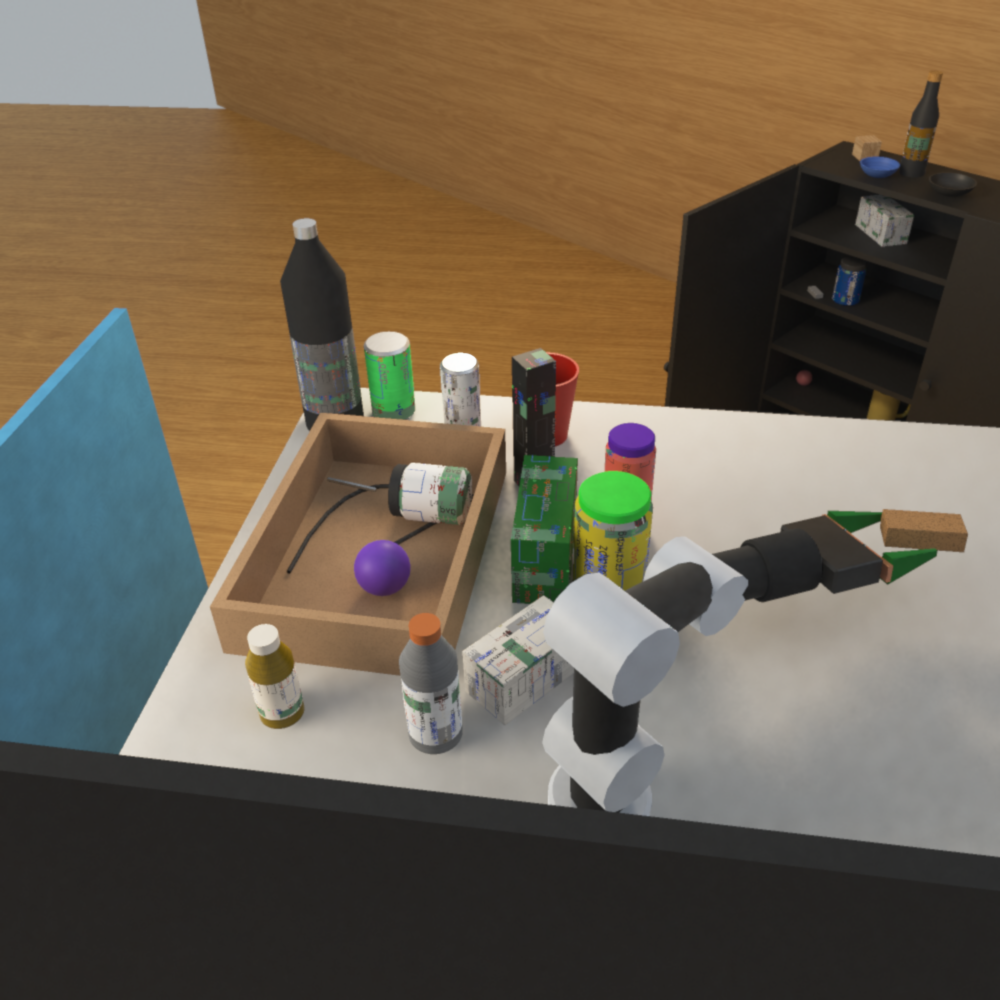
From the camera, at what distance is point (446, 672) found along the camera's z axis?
3.076 feet

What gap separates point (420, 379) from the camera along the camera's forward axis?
3284mm

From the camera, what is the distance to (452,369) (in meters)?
1.33

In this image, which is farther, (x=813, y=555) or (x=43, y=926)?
(x=813, y=555)

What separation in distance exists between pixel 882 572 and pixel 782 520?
230 millimetres

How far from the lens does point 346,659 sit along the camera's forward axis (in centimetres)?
108.5

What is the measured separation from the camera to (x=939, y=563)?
1205 millimetres

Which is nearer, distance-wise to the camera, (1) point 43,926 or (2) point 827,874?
(2) point 827,874

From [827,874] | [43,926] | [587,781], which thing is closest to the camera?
[827,874]

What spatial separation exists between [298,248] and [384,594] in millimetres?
478

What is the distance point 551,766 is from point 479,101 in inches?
143.86

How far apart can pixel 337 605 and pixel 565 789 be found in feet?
1.25

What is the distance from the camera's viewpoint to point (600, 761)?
84.2 cm

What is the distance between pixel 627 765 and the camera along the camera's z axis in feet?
2.75

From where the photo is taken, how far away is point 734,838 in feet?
1.74

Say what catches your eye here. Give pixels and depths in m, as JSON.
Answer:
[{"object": "box", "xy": [533, 407], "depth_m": 1.241}]

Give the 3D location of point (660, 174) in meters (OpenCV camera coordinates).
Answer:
(0.588, -1.192, 3.596)

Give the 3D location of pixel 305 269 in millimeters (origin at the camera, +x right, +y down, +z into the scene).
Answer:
(-255, -303, 1290)
